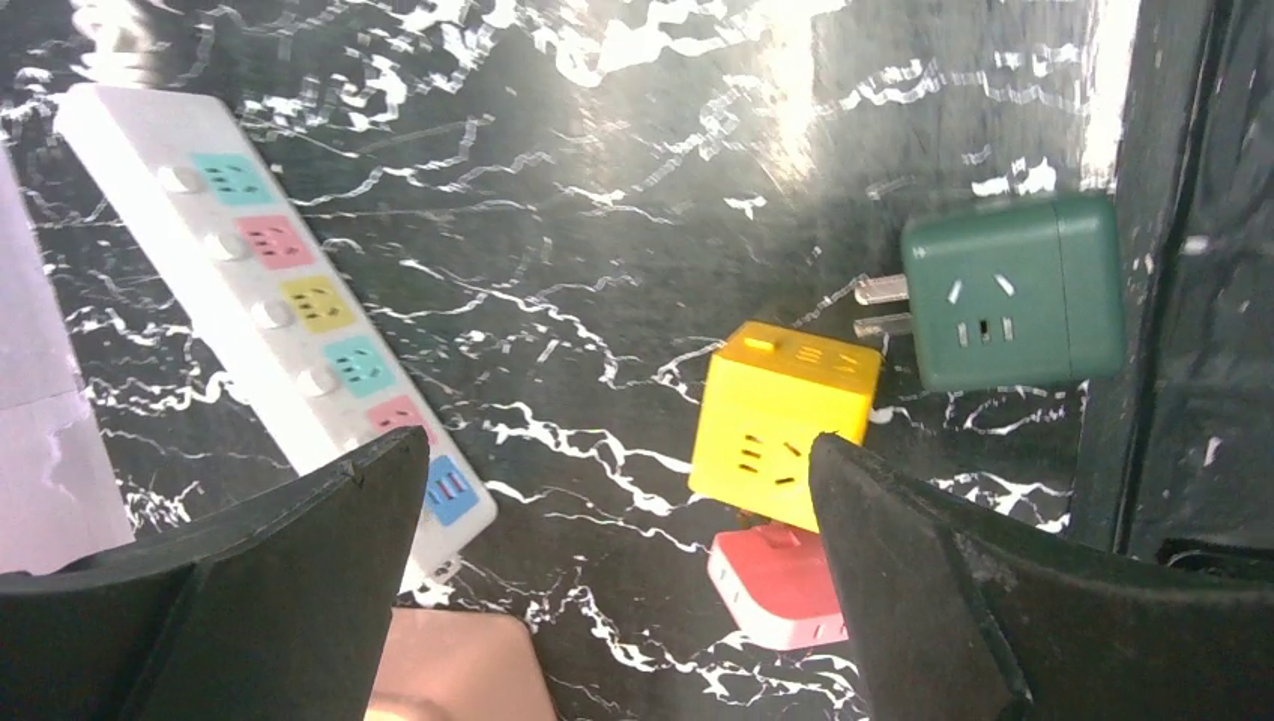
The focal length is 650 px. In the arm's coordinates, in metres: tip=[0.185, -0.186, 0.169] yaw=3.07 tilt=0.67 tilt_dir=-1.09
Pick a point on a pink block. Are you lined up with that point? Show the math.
Pink block: pixel (766, 559)
Where the gripper would land if lowered vertically: (758, 303)
Offset right in the image ≈ 0.019 m
Offset up in the image ≈ -0.100 m
Image right, in the arm's axes = (cos(yaw), sin(yaw)) = (cos(3.07), sin(3.07)) = (-0.997, 0.072)
Image up, in the arm's axes = (-sin(yaw), cos(yaw)) = (-0.072, -0.997)
Move = offset right × image right + offset up × image up = 0.019 × (-0.997, 0.072) + (-0.100) × (-0.072, -0.997) = (-0.012, 0.101) m
New position = tip + move = (0.185, -0.186) + (-0.012, 0.101) = (0.173, -0.085) m
Length of the move = √((-0.012)² + 0.101²) = 0.102 m
Lined up (within 0.02 m)? 0.102 ≥ 0.02, so no
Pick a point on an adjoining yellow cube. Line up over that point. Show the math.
Adjoining yellow cube: pixel (789, 391)
Where the gripper would land if lowered vertically: (758, 303)
Offset right in the image ≈ 0.024 m
Offset up in the image ≈ -0.017 m
Image right, in the arm's axes = (cos(yaw), sin(yaw)) = (cos(3.07), sin(3.07)) = (-0.997, 0.072)
Image up, in the arm's axes = (-sin(yaw), cos(yaw)) = (-0.072, -0.997)
Move = offset right × image right + offset up × image up = 0.024 × (-0.997, 0.072) + (-0.017) × (-0.072, -0.997) = (-0.023, 0.019) m
New position = tip + move = (0.185, -0.186) + (-0.023, 0.019) = (0.162, -0.167) m
Length of the move = √((-0.023)² + 0.019²) = 0.030 m
Lined up before moving (within 0.02 m)? 0.030 ≥ 0.02, so no
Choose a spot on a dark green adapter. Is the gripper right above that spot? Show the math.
Dark green adapter: pixel (1010, 281)
Where the gripper would land if lowered vertically: (758, 303)
Offset right in the image ≈ 0.087 m
Offset up in the image ≈ 0.027 m
Image right, in the arm's axes = (cos(yaw), sin(yaw)) = (cos(3.07), sin(3.07)) = (-0.997, 0.072)
Image up, in the arm's axes = (-sin(yaw), cos(yaw)) = (-0.072, -0.997)
Move = offset right × image right + offset up × image up = 0.087 × (-0.997, 0.072) + 0.027 × (-0.072, -0.997) = (-0.089, -0.021) m
New position = tip + move = (0.185, -0.186) + (-0.089, -0.021) = (0.096, -0.207) m
Length of the move = √((-0.089)² + (-0.021)²) = 0.091 m
Lined up (within 0.02 m)? 0.091 ≥ 0.02, so no
